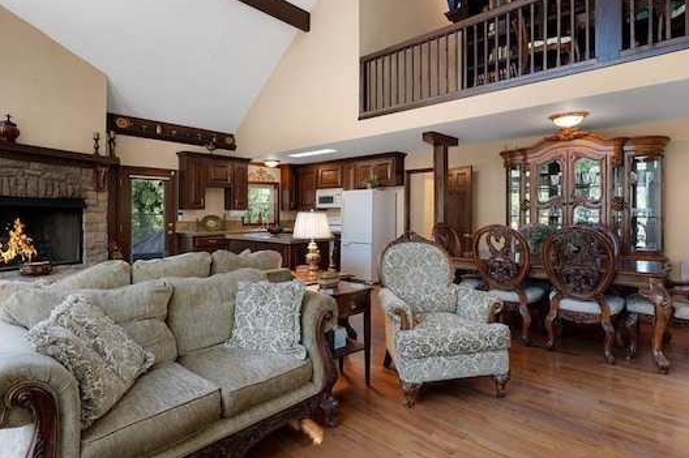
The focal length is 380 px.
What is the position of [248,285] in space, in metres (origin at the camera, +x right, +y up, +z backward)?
(-0.61, -0.35, -2.41)

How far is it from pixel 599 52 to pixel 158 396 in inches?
154

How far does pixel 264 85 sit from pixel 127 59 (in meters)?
2.12

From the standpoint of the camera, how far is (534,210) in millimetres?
4825

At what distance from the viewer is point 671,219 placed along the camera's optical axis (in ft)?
14.3

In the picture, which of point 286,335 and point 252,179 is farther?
point 252,179

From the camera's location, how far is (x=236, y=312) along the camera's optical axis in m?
2.32

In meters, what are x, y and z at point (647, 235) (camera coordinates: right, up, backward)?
(3.47, -0.07, -4.36)

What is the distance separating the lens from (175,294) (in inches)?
86.8

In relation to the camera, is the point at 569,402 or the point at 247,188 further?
the point at 247,188

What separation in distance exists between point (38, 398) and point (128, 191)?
542 cm

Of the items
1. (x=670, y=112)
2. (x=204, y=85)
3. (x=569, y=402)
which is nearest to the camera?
(x=569, y=402)

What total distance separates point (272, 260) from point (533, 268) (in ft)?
8.04

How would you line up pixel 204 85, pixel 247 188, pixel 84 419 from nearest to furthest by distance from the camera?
pixel 84 419 → pixel 204 85 → pixel 247 188

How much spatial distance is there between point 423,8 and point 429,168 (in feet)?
8.49

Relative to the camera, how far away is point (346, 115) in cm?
509

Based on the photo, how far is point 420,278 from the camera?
10.1ft

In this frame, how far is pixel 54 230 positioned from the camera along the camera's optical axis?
16.5 feet

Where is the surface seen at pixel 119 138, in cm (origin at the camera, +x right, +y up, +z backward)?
(-352, 141, -586)

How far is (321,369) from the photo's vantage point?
2.21 metres

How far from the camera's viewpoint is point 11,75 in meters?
4.31

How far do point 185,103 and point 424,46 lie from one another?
395 cm

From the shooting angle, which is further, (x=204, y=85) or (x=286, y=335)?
(x=204, y=85)
